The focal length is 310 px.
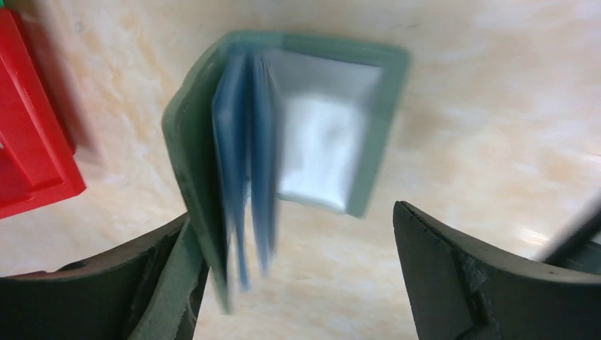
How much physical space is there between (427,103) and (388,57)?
0.029m

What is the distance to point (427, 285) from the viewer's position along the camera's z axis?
10.7cm

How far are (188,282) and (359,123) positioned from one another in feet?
0.354

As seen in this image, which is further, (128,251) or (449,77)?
(449,77)

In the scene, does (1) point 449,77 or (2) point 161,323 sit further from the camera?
(1) point 449,77

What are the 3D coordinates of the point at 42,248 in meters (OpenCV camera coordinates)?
(-0.311, 0.094, 0.359)

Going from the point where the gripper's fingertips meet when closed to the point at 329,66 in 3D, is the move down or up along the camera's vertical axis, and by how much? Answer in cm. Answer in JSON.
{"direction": "up", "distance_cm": 6.9}

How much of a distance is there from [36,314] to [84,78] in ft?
0.586

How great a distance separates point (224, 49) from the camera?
0.149 meters

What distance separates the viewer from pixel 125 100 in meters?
0.188

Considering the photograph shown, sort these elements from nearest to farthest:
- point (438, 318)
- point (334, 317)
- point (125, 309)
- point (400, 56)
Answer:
point (125, 309)
point (438, 318)
point (400, 56)
point (334, 317)

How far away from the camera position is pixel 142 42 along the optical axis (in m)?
0.161

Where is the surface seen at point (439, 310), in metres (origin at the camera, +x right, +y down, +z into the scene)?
(0.043, 0.045, 0.098)

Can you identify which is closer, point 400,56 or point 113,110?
point 400,56

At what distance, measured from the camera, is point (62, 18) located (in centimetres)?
16.3

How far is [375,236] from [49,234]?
1.144 ft

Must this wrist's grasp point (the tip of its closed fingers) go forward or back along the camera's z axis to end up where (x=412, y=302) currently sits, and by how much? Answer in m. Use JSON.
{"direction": "back", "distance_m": 0.025}

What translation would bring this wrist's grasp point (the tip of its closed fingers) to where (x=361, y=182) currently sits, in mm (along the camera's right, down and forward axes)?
(33, -12, 35)

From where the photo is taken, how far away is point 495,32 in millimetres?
121

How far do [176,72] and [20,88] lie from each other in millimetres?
82

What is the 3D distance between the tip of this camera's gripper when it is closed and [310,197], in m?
0.052

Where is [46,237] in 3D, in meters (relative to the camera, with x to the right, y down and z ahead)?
(-0.289, 0.075, 0.338)

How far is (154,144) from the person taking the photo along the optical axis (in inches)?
8.10

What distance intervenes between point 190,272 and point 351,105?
0.106 metres

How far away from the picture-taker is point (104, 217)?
0.921 feet

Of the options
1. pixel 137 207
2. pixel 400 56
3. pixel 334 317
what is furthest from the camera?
pixel 334 317

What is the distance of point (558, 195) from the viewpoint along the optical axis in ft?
0.521
